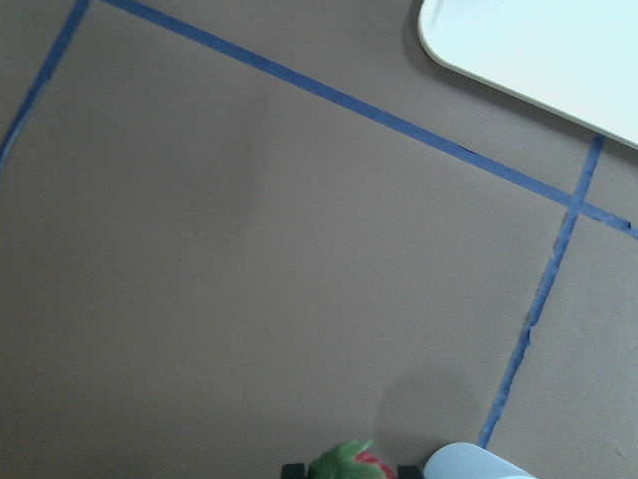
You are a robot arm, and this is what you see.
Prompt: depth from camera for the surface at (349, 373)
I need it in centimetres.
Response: 34.1 centimetres.

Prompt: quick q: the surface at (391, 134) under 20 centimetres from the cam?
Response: No.

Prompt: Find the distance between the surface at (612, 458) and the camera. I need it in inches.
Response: 14.1 inches.

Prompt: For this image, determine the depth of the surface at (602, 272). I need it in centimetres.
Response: 36.6 centimetres.

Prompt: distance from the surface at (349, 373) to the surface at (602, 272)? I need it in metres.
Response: 0.214 metres.

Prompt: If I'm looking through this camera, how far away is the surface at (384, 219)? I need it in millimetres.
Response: 350 millimetres.

